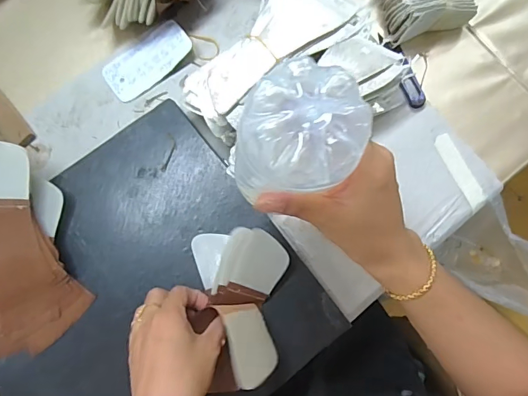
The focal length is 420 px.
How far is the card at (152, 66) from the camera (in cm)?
47.5
